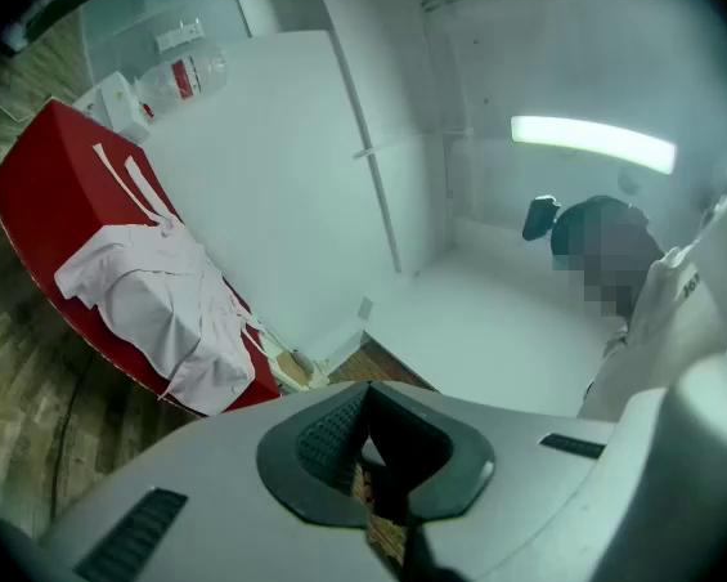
the point at [425, 281] depth (from camera): 2.11 m
farthest of the point at [337, 317] and the point at [507, 337]: the point at [337, 317]
line length the point at [479, 200] to the point at [479, 287]: 0.96 m
the point at [479, 287] camera depth: 1.83 m
3D distance between the point at [252, 386] and the point at [490, 278]: 2.21 m
depth of the point at [252, 386]: 0.62 m
